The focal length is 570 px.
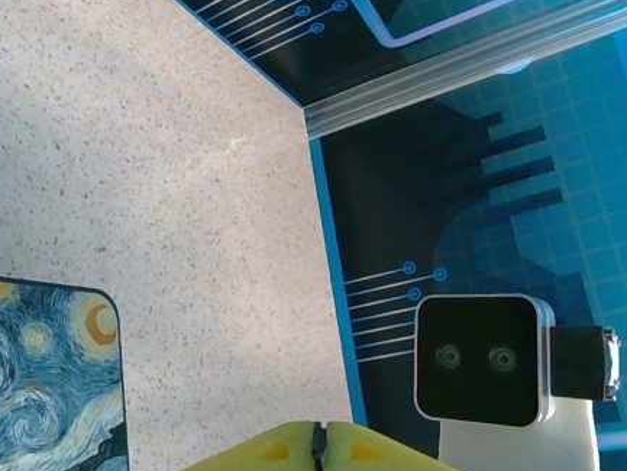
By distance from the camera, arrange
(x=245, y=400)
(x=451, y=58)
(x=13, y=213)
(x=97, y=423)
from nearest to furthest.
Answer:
(x=97, y=423) → (x=13, y=213) → (x=245, y=400) → (x=451, y=58)

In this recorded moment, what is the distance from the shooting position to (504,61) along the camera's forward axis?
29.45 inches

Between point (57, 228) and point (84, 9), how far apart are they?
0.190 meters

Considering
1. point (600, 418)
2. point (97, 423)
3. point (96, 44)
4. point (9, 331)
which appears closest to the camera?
point (9, 331)

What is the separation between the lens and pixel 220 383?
1.544ft

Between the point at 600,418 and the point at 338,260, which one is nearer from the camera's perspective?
the point at 600,418

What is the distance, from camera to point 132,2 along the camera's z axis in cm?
50.1

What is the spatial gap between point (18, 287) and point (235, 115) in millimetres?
417

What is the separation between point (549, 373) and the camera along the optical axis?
0.578 feet

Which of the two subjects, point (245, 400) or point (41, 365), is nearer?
point (41, 365)

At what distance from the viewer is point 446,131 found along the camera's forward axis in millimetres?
782

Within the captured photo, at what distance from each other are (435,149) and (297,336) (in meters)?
0.340

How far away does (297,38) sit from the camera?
699 millimetres

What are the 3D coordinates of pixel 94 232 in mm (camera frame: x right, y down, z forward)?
(-151, -2, 387)

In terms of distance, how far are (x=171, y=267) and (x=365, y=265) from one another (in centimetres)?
39.4

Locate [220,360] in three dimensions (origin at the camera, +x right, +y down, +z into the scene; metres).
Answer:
(-0.079, 0.106, 0.479)

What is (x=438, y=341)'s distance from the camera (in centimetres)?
19.5

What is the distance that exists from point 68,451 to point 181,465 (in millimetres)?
182

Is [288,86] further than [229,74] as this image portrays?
Yes

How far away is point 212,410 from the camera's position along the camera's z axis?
449mm

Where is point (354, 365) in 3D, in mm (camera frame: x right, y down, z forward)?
(55, 177, 763)

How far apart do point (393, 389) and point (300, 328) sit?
19.4cm

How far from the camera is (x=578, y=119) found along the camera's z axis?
0.709 metres
